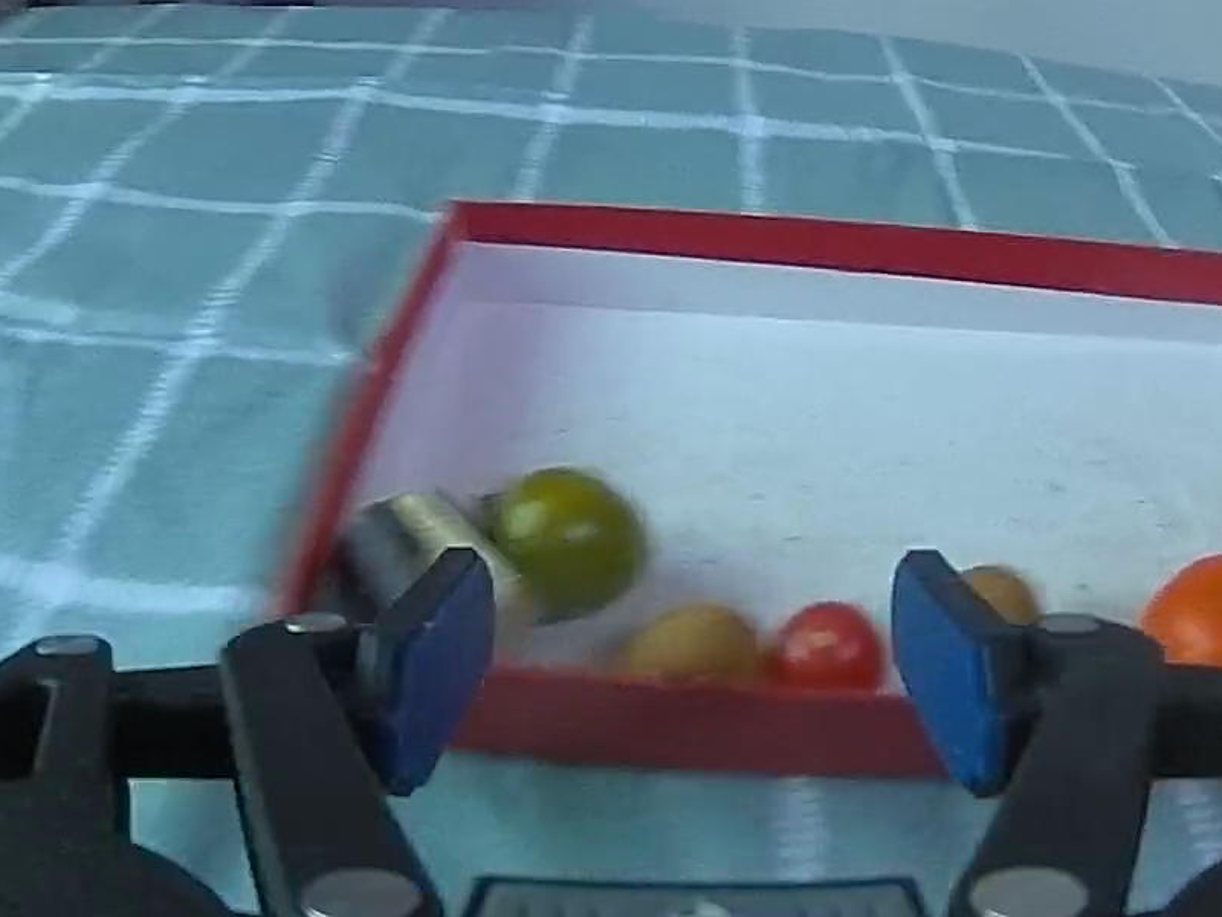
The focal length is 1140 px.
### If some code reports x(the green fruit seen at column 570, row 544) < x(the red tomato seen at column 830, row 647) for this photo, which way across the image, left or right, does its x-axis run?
right

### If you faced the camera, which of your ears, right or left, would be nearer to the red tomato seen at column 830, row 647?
left

